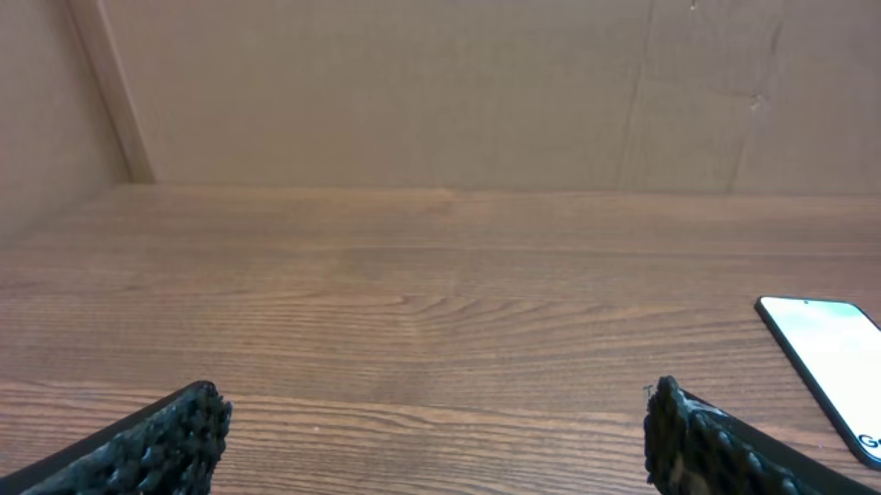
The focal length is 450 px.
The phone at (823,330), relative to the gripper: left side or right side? Right.
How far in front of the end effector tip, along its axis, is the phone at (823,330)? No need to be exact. 21cm.
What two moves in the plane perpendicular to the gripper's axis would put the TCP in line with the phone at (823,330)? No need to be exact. Right: 30cm, then down: 14cm.
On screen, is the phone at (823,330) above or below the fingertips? Above.
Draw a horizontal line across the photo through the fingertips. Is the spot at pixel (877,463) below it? Yes.
